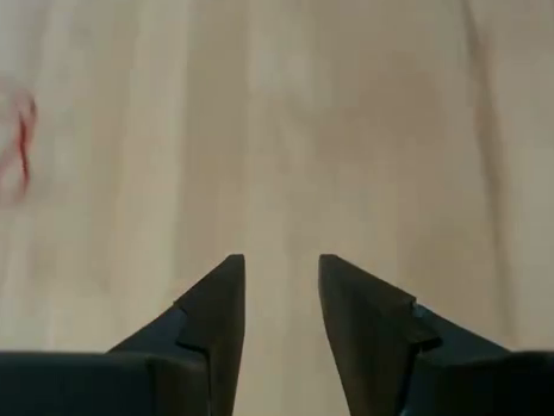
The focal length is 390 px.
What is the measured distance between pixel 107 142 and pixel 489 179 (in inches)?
9.91

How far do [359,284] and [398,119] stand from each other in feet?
0.572

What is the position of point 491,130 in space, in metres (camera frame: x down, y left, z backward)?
(-0.043, -0.119, -0.224)

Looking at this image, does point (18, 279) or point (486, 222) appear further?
point (18, 279)

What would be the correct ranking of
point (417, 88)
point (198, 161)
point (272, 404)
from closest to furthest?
point (272, 404)
point (417, 88)
point (198, 161)

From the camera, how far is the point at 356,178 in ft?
0.765

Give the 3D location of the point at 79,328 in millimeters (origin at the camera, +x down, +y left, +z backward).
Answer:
(81, 133, -248)

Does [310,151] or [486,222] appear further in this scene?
[310,151]

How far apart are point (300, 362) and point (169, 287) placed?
0.093 m

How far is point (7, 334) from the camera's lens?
0.847 feet

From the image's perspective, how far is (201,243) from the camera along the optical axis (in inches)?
9.59

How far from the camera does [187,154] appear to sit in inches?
10.33

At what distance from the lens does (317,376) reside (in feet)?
0.691

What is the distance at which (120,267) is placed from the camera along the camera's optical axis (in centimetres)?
25.2

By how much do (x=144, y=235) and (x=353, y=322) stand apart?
0.202 m

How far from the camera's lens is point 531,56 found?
0.229 meters

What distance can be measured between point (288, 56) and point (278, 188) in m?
0.094

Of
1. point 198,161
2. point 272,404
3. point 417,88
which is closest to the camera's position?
point 272,404

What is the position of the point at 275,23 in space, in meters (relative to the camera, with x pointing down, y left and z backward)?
(-0.130, 0.001, -0.274)

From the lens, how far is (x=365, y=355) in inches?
3.02

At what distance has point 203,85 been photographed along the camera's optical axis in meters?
0.274

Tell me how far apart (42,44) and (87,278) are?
0.716 feet
